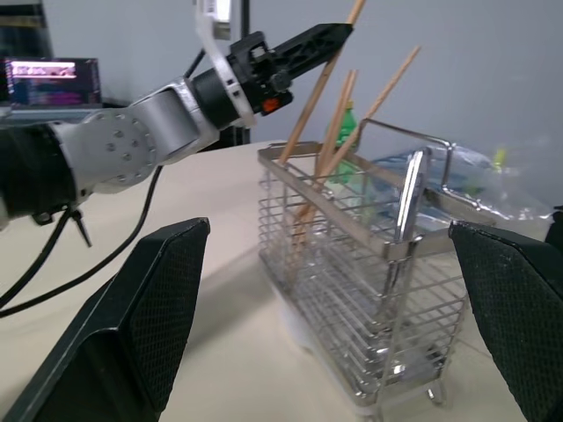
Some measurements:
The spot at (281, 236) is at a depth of 0.34 m.
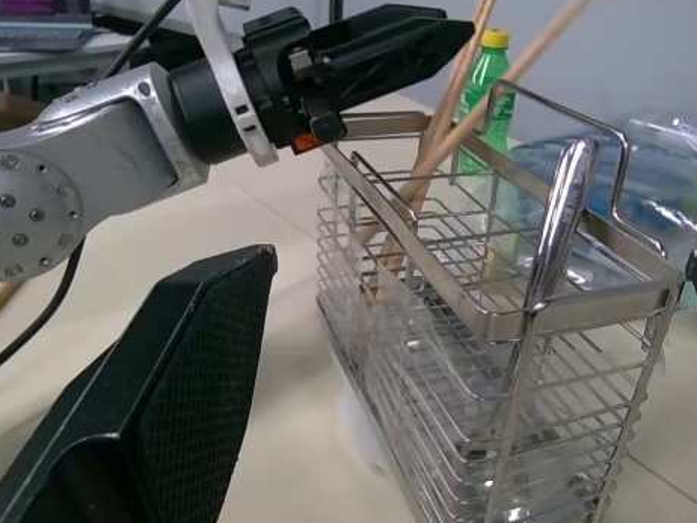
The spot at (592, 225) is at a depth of 0.24 m.
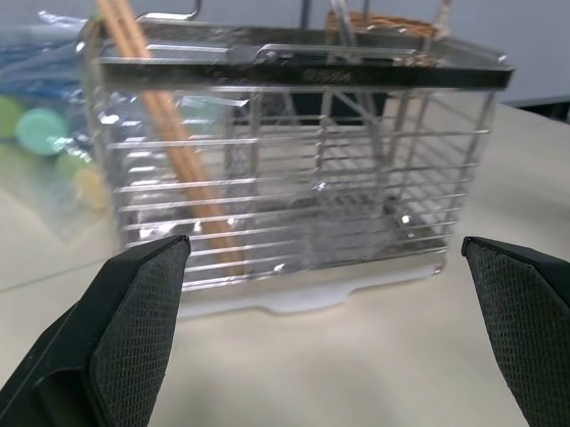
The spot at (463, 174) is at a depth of 0.24 m.
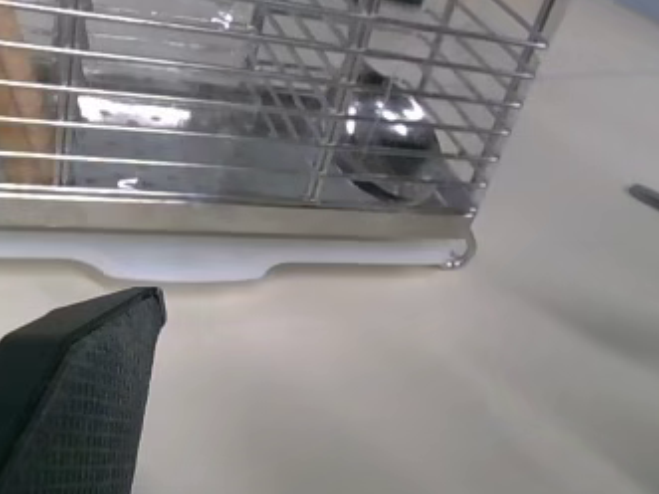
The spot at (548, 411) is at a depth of 0.23 m.
